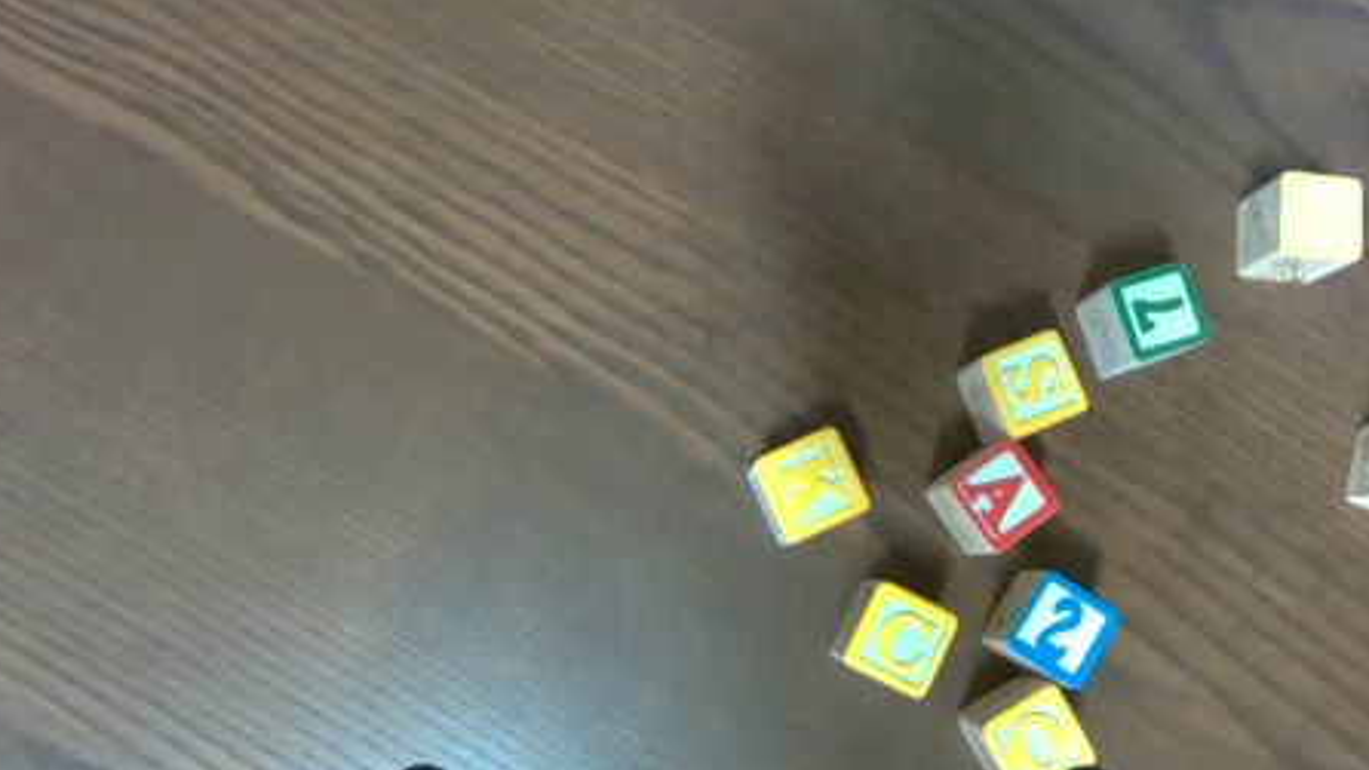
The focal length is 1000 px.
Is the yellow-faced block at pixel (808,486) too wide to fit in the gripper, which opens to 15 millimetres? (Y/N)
Y
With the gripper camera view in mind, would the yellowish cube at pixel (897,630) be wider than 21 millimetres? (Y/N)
Y
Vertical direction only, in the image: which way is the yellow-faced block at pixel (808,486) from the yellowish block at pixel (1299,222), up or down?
down
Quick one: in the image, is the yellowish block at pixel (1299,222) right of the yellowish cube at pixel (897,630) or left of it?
right
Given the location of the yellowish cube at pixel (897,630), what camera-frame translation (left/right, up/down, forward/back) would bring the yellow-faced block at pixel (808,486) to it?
29 millimetres to the right, then 47 millimetres down, then 2 millimetres back
